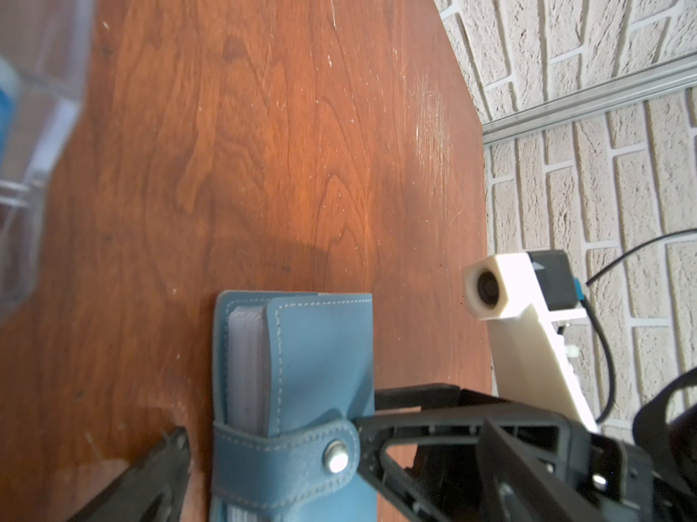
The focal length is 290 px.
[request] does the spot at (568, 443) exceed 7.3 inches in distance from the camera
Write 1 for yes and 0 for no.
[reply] 0
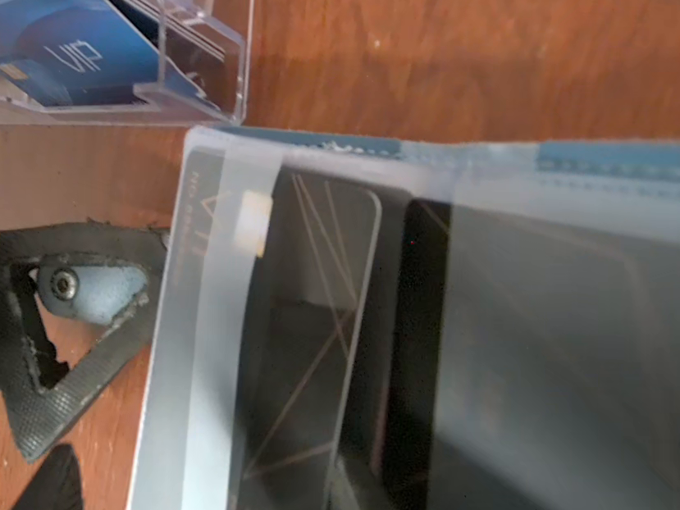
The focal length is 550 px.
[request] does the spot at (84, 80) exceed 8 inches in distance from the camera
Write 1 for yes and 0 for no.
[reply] 0
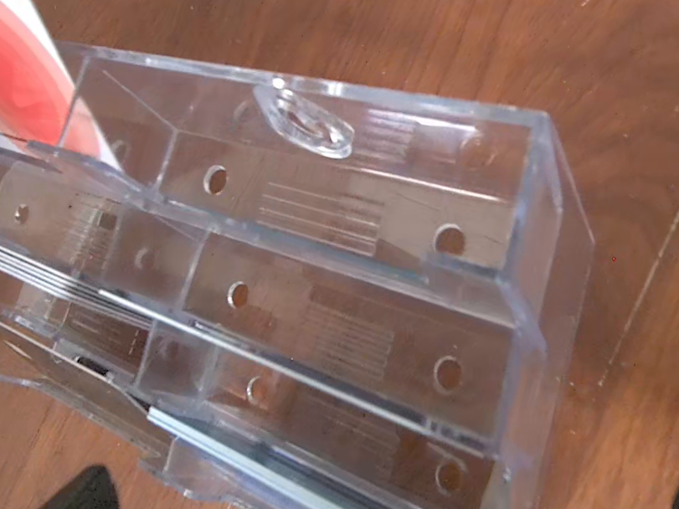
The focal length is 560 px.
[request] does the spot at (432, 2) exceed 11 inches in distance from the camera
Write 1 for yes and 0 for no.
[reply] 0
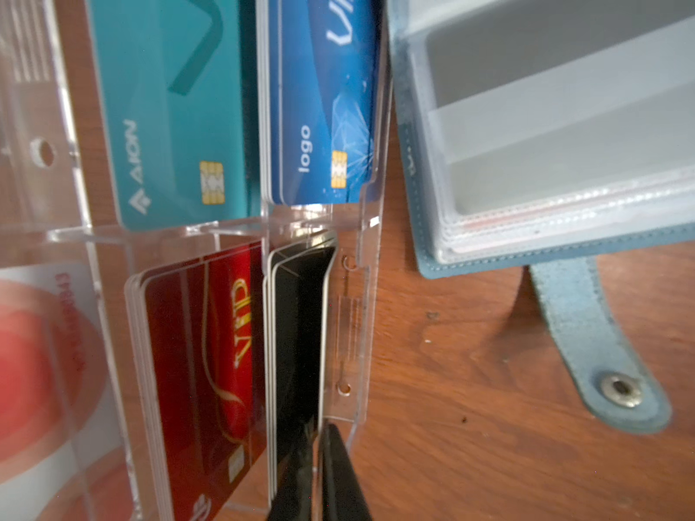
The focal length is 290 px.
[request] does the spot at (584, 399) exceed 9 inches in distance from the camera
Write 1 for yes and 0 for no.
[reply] 0
